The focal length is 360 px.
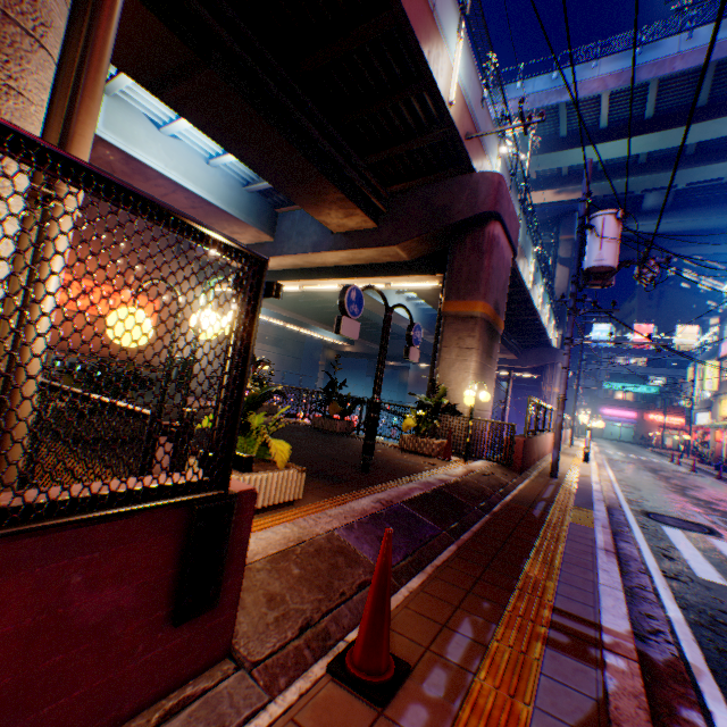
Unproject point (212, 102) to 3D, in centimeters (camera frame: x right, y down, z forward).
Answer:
(-354, -614, 855)

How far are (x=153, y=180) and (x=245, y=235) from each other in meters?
4.37

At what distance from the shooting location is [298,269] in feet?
57.3

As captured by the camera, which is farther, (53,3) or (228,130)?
(228,130)

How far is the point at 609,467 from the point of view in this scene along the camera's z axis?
18047mm

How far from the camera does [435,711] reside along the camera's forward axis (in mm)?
2008

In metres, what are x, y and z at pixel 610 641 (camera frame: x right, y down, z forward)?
(1.99, 2.24, 2.93)

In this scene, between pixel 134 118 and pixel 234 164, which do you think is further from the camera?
pixel 234 164

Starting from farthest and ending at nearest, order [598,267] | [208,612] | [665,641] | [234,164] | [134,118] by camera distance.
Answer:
[234,164] > [134,118] > [598,267] > [665,641] > [208,612]

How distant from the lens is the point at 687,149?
1126 inches

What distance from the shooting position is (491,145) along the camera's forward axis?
13039 millimetres

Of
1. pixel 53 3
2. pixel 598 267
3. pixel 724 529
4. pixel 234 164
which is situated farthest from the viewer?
pixel 234 164

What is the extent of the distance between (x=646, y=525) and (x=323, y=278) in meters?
13.9

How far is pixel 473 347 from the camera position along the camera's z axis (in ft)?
38.6

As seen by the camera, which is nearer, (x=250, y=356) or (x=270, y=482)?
(x=250, y=356)

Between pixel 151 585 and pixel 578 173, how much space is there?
42.2 meters

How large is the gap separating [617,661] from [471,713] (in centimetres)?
145

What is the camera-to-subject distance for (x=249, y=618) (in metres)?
2.34

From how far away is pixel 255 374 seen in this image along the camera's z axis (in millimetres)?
13750

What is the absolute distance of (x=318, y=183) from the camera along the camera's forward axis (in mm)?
11305

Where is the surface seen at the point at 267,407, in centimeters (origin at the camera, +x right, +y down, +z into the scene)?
(-365, 166, 1382)

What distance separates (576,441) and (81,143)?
4054 centimetres

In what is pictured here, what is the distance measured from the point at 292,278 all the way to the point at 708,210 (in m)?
44.8
